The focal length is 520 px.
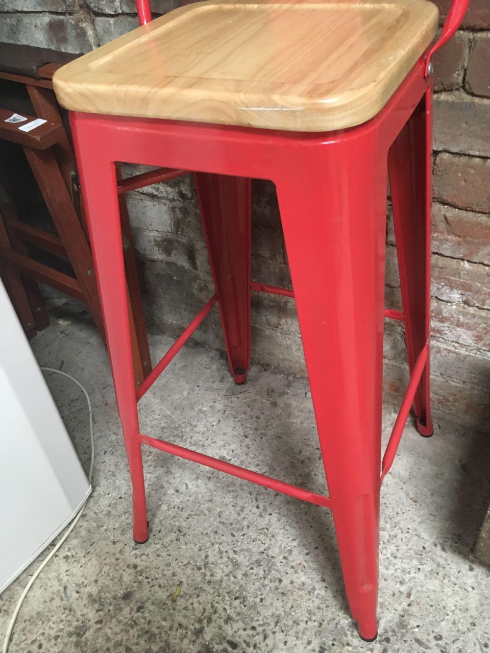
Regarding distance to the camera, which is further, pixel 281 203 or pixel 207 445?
pixel 207 445

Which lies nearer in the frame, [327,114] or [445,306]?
[327,114]

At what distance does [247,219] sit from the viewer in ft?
3.49

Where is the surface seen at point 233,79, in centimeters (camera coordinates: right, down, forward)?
(-1, -25, 52)

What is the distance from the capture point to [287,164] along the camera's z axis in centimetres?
50

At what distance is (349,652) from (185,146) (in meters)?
0.83

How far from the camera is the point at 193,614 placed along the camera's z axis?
940mm

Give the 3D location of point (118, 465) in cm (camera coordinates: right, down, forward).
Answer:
(-30, 33, 122)

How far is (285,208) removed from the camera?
20.7 inches

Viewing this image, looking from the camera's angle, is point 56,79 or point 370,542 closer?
point 56,79

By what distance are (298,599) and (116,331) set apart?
1.95 ft

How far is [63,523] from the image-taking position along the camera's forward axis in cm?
109

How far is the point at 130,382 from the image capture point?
2.61 feet

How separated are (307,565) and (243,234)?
67cm

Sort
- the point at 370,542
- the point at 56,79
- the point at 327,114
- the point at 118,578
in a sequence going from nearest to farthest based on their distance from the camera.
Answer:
the point at 327,114, the point at 56,79, the point at 370,542, the point at 118,578

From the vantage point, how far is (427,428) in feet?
3.81

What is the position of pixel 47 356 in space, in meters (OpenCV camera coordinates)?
(-0.59, 0.09, 1.56)

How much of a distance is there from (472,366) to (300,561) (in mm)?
527

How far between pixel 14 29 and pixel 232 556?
1.25m

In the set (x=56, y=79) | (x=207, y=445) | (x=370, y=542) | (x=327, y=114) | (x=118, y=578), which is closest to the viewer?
(x=327, y=114)

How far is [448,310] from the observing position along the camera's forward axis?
104 centimetres

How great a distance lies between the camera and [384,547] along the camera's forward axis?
3.27 ft

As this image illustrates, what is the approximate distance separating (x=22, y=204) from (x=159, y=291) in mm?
520
